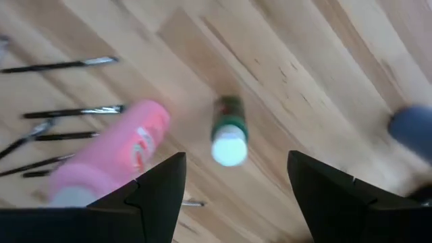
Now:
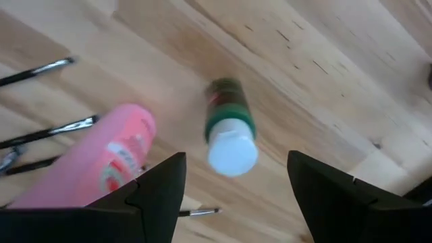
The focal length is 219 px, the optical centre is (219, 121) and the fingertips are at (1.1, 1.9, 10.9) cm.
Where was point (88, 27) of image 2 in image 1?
[134, 37]
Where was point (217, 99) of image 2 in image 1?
[224, 110]
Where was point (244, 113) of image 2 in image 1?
[242, 124]
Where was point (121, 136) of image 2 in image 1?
[145, 124]
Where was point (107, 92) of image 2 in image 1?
[136, 89]
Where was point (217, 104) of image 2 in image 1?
[223, 113]
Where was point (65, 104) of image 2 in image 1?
[100, 92]
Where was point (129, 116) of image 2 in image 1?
[150, 110]
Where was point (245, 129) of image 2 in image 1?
[242, 136]
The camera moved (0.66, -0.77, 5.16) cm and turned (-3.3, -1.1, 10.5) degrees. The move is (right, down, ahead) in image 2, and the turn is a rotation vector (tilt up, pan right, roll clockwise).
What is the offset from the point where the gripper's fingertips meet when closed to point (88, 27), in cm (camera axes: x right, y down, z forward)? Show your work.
Match in image 1: (134, 37)
Lens distortion: small
Corrected for the turn = (134, 37) rotated by (3.3, 1.1, -10.5) degrees = (122, 40)
Disparity in x = 122 − 88 = 34 px
Pixels from centre = 122 − 219 = -97 px
Depth = (focal length × move right − pixels from centre × move ahead) ÷ disparity = (219 × 0.66 − (-97) × 5.16) ÷ 34 = (144.54 − (-500.52)) ÷ 34 = 645.06 ÷ 34 = 19.0 cm
Right of the camera ≈ -11.5 cm
Down from the camera ≈ -8.3 cm
Offset = (right, down, depth) − fingertips = (-11.5, -8.3, 19.0) − (1.1, 1.9, 10.9) = (-12.6, -10.2, 8.1) cm
Would the fingertips close on that exact spot? no
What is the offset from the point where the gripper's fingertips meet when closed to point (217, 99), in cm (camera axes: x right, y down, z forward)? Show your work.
Match in image 1: (224, 110)
Lens distortion: small
Corrected for the turn = (224, 110) rotated by (3.3, 1.1, -10.5) degrees = (225, 96)
Disparity in x = 225 − 217 = 8 px, too small to triangulate
Depth ≈ 15.8 cm
Right of the camera = (x − centre x) × depth ÷ focal length = (217 − 219) × 15.8 ÷ 219 = -0.1 cm
Down from the camera = (y − centre y) × depth ÷ focal length = (99 − 121) × 15.8 ÷ 219 = -1.6 cm
Offset = (right, down, depth) − fingertips = (-0.1, -1.6, 15.8) − (1.1, 1.9, 10.9) = (-1.2, -3.5, 4.9) cm
Would the fingertips close on that exact spot? no
